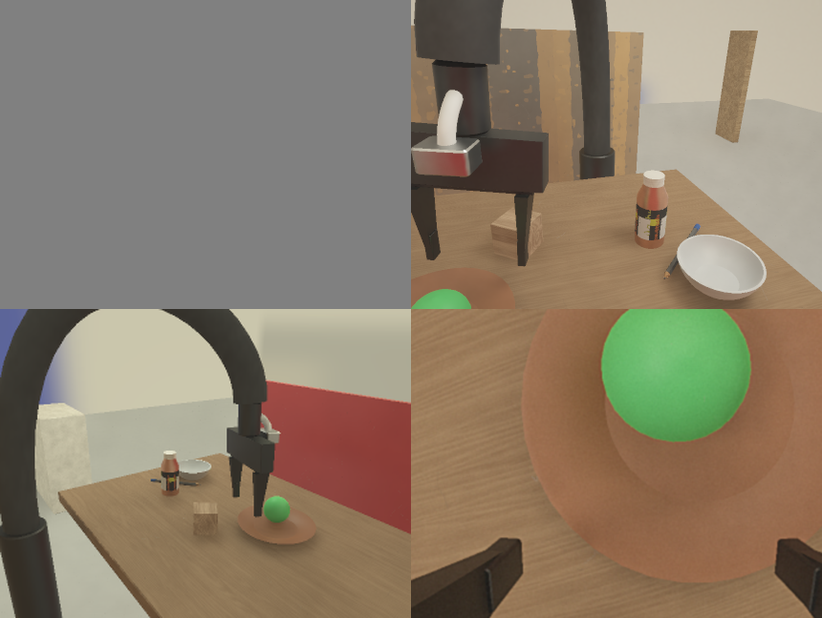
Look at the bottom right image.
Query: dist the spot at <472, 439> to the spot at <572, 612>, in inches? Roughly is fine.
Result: 4 inches
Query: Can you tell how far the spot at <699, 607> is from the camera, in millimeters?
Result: 189 millimeters
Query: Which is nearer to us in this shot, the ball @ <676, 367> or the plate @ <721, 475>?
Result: the ball
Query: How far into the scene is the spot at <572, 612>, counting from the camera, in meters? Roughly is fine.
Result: 0.19 meters
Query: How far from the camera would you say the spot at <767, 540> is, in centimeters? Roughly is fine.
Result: 17 centimeters
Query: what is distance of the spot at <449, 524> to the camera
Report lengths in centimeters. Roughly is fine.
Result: 18 centimeters
